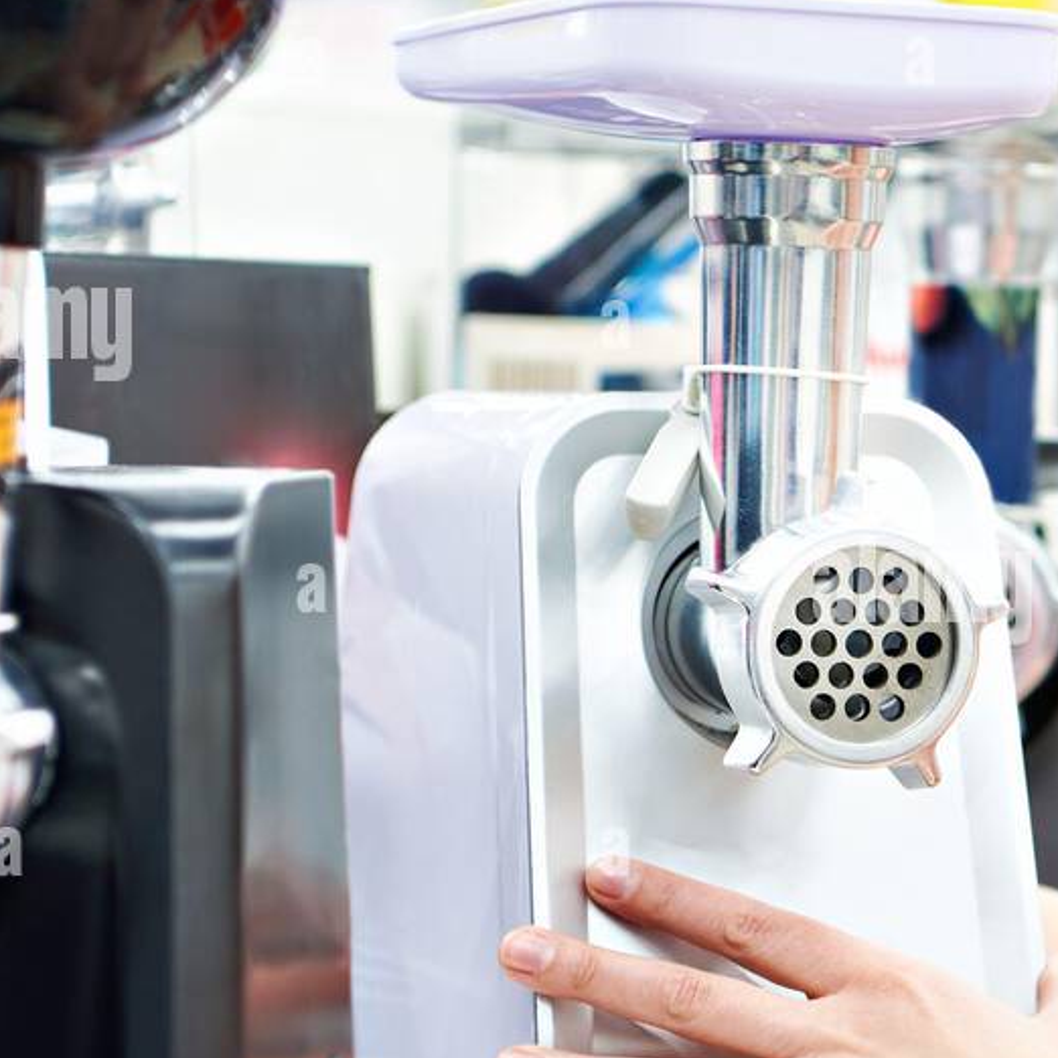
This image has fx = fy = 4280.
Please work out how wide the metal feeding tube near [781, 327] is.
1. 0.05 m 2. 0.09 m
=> 1.
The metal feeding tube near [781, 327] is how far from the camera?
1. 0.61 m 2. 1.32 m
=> 2.
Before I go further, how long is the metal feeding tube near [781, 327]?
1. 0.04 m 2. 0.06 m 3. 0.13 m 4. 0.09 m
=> 3.
